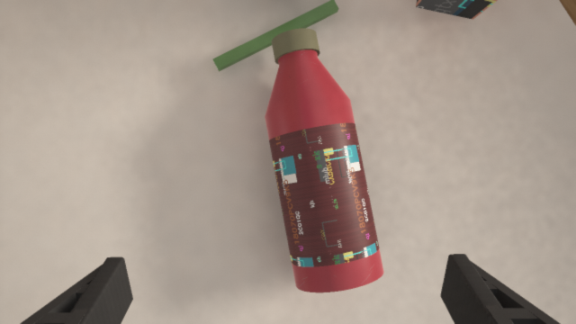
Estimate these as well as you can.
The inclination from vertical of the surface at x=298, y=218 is 43 degrees.
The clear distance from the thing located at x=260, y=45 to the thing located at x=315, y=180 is 0.013 m.
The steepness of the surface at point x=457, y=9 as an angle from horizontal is 90 degrees.
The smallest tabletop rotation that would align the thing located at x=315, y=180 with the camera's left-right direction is 79 degrees.
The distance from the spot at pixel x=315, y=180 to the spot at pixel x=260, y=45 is 0.113 m.
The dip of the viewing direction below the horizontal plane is 85 degrees.
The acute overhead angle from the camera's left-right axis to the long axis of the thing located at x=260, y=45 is 28 degrees.
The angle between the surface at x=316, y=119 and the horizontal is 0 degrees.
